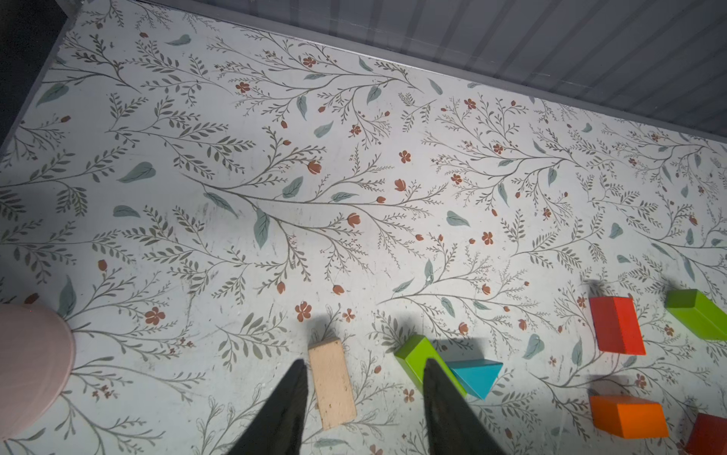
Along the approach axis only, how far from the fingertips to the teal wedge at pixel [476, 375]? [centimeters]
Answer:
9.1 cm
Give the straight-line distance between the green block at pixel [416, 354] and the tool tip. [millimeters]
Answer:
154 mm
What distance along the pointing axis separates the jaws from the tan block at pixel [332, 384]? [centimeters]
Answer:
7.1 cm
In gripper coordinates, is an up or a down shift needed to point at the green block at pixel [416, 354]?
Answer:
down
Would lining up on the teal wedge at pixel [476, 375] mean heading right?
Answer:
yes
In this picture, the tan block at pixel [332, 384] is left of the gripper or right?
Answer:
left
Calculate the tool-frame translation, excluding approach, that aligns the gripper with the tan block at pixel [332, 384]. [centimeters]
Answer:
left: 2.6 cm, down: 11.6 cm
